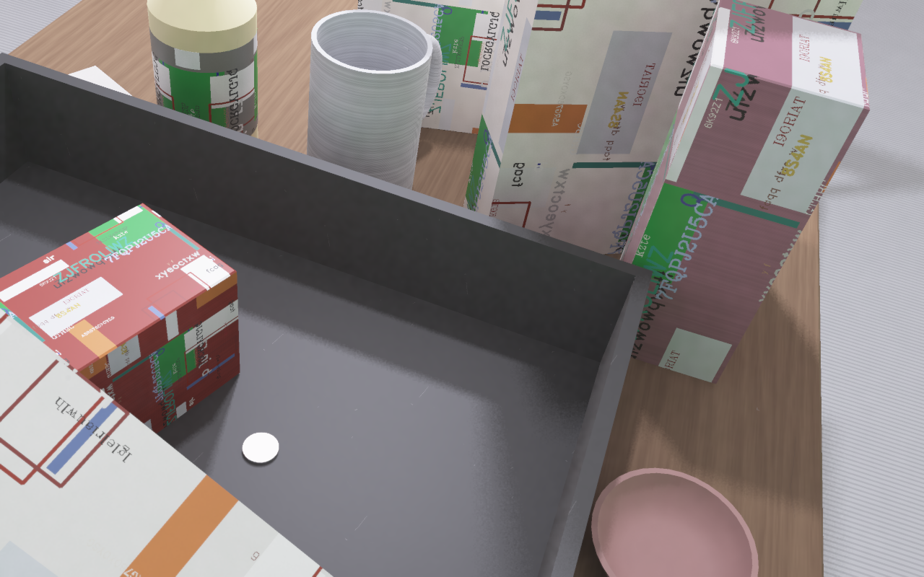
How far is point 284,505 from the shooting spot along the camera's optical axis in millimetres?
429

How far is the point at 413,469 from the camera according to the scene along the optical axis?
0.455m

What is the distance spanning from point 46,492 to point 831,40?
39.4 centimetres

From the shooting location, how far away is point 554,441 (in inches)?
18.92

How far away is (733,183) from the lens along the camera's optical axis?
43.9cm

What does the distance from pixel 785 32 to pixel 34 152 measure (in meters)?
0.449

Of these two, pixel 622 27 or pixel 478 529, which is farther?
pixel 622 27

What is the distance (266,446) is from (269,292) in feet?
0.360

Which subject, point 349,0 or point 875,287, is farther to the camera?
point 875,287

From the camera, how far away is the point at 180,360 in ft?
1.405

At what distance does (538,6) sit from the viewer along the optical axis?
45.4 centimetres

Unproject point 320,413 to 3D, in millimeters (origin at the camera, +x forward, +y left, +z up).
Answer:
(470, 75, -66)

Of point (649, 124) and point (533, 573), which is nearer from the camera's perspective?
point (533, 573)

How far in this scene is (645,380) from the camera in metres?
0.526

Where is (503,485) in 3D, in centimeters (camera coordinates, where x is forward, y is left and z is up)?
(45.7, -2.1, -10.0)

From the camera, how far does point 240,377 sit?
479 millimetres

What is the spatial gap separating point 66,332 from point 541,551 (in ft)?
0.787
